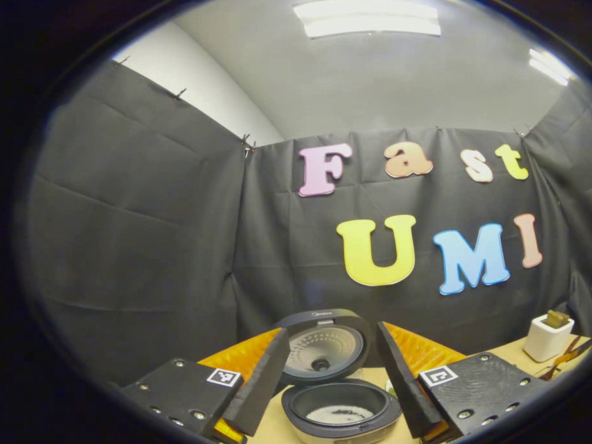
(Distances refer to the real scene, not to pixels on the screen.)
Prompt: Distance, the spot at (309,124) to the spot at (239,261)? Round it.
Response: 261 centimetres.

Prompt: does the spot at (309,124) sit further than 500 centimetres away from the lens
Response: No.

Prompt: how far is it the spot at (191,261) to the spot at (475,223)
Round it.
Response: 133 centimetres.

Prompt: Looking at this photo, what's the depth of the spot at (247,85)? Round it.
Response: 211 centimetres.

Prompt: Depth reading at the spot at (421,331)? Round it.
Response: 63 centimetres.

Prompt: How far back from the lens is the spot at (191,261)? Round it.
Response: 84 centimetres.

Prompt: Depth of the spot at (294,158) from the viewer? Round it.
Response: 122 centimetres.

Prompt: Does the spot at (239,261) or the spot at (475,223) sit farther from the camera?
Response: The spot at (239,261).

